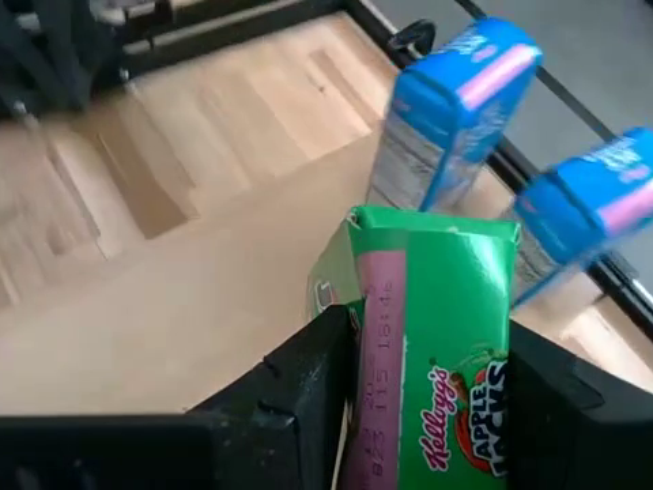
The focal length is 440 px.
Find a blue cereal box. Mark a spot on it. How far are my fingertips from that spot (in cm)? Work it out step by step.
Where the fingertips would meet: pixel (411, 320), depth ≈ 10.9 cm
Blue cereal box: pixel (601, 195), depth ≈ 17.8 cm
Ahead = object depth − fingertip depth = 17.8 − 10.9 = 6.9 cm
Right of the fingertips ≈ 8.4 cm
Down from the fingertips ≈ -3.9 cm
Straight-line distance = √(ahead² + right² + down²) = √(6.9² + 8.4² + (-3.9)²) = 11.5 cm
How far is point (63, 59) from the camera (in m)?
0.287
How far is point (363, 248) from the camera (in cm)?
8.6
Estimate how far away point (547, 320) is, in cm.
29.5
